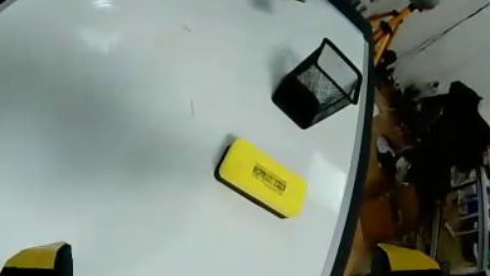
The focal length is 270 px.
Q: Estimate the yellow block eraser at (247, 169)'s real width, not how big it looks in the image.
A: 5.2 centimetres.
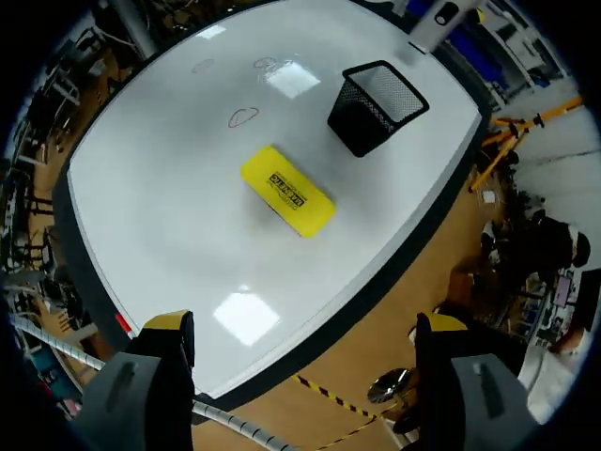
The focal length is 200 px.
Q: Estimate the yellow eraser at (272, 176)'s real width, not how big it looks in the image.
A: 4.9 centimetres.
